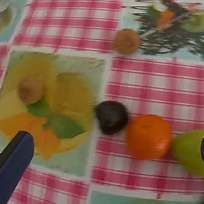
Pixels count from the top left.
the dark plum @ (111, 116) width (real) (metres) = 0.026
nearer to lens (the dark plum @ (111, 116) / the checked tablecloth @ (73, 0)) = dark plum
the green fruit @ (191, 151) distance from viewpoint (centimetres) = 13.3
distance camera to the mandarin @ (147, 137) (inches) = 5.5
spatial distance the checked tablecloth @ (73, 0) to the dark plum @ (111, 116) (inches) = 6.0
